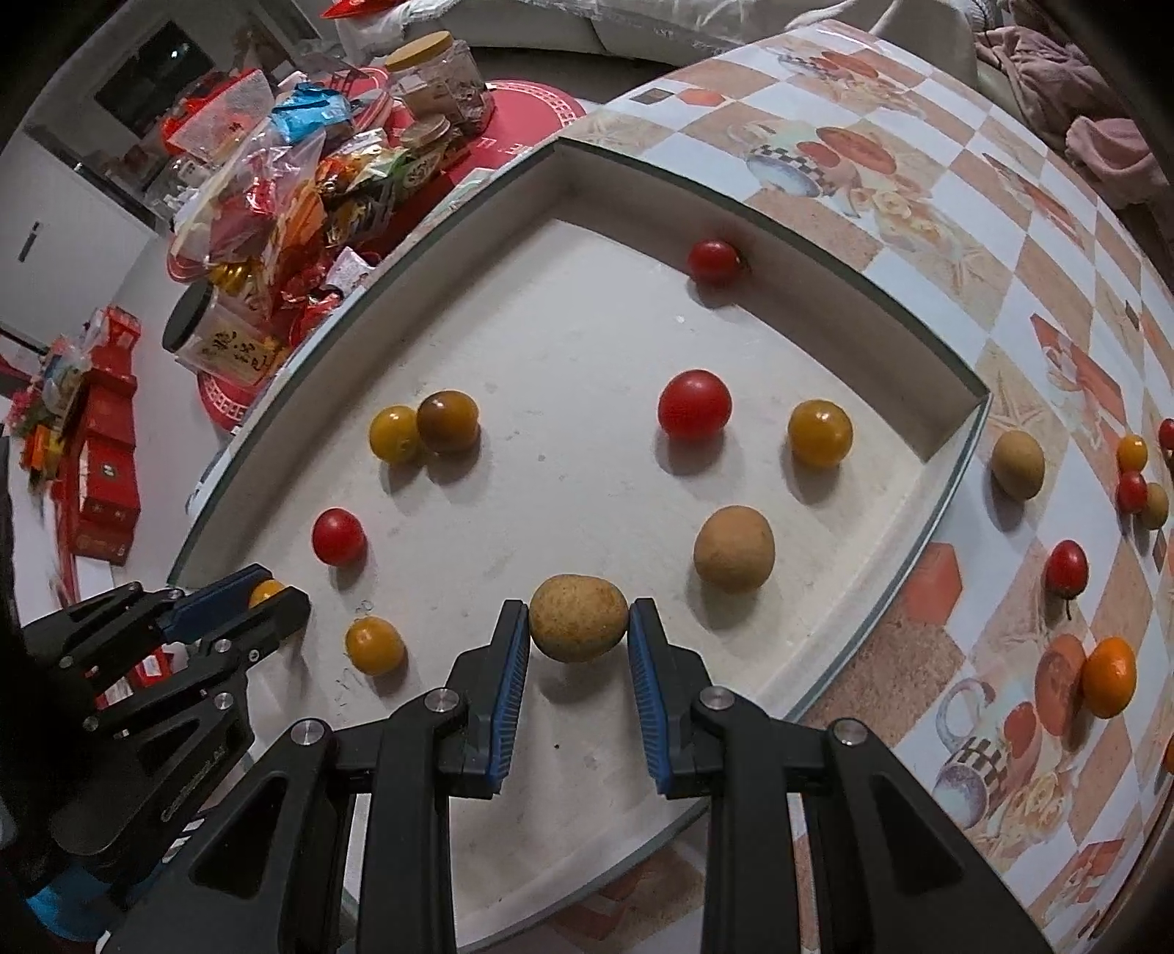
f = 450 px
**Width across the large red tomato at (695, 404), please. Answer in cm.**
2.3 cm.

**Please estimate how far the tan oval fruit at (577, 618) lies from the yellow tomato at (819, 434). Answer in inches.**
3.6 in.

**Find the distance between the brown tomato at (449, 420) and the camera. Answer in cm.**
15.0 cm.

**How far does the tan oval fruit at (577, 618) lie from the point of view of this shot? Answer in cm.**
11.1 cm.

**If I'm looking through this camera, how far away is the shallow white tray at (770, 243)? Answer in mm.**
137 mm.

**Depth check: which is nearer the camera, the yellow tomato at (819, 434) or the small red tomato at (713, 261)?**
The yellow tomato.

